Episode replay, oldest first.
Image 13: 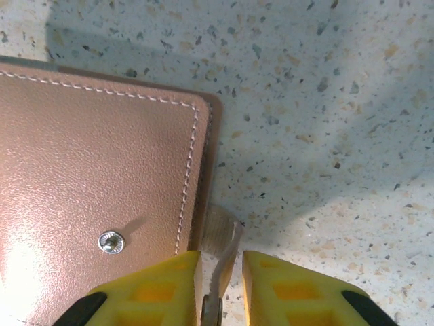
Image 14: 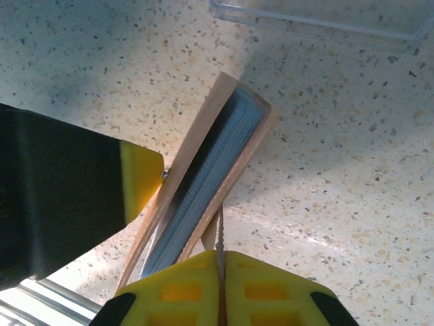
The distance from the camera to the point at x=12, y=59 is twenty centimetres.
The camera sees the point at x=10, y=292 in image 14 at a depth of twenty-five centimetres.
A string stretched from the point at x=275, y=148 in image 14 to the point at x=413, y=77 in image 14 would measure eight centimetres.
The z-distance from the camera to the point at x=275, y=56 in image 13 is eight centimetres.
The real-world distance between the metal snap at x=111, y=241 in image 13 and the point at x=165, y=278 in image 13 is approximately three centimetres.
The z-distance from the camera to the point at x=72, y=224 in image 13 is nine centimetres.
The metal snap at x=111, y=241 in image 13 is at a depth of nine centimetres.
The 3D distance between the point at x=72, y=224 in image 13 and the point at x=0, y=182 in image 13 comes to three centimetres.
